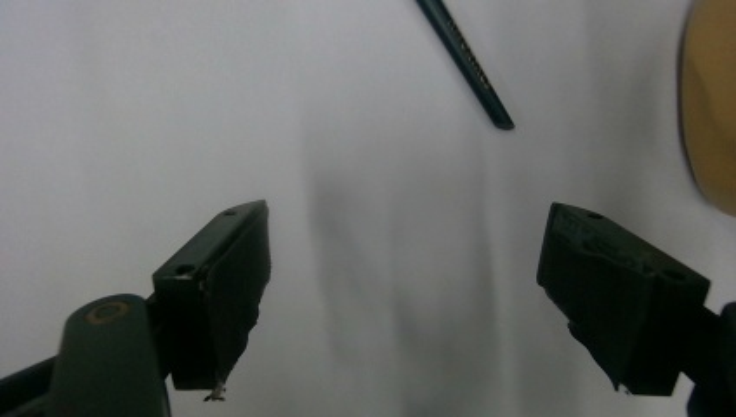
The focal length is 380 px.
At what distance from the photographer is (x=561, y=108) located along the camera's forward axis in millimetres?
123

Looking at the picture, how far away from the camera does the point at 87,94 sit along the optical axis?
0.128 m

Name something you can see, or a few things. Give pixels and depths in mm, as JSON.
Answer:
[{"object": "holder", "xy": [714, 103], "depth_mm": 104}, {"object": "pencil", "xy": [469, 61], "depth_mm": 120}]

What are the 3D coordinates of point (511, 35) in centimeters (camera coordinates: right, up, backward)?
(4.6, 5.5, -12.0)

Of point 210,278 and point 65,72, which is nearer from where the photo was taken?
point 210,278

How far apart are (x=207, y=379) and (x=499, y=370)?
108 millimetres

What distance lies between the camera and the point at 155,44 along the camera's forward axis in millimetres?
125

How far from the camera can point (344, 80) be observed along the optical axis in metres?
0.124

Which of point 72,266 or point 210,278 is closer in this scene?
point 210,278

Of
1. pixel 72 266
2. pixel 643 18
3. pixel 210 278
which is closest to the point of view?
pixel 210 278

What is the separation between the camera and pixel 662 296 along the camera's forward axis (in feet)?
0.204

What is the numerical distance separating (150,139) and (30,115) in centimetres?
4.3

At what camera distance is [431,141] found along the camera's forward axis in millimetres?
126

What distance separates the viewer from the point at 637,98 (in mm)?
122

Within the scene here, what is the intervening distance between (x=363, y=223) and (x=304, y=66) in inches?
2.20

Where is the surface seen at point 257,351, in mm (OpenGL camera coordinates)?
(-41, -54, -141)

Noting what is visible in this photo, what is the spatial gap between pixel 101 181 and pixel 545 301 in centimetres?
16.3

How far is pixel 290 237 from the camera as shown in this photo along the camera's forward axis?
133mm
